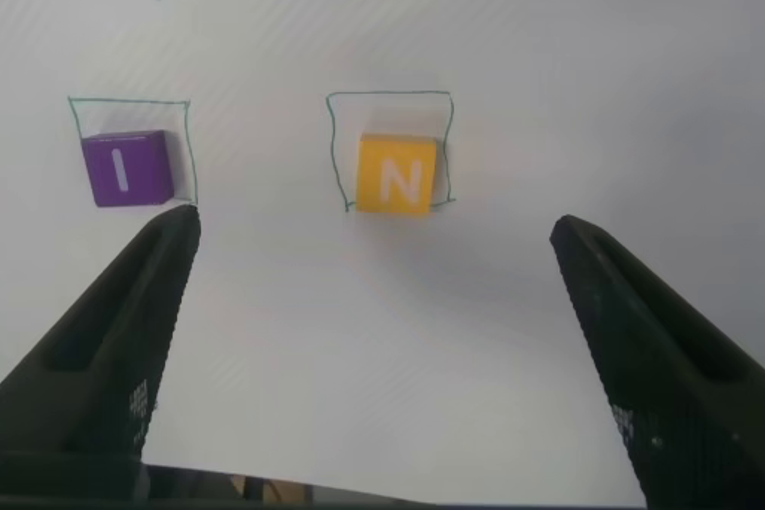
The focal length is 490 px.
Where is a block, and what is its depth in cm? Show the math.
Location: (398, 158)
Opposite edges: (394, 213), (398, 136)
Size in the image = √((398 - 394)² + (213 - 136)²) = 77 px
Physical size ≈ 3.0 cm
Depth = focal length × physical size / size in the image = 490 × 3.0 / 77 = 19.1 cm
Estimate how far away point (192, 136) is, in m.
0.205
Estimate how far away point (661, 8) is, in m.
0.175
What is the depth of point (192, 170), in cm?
21.1
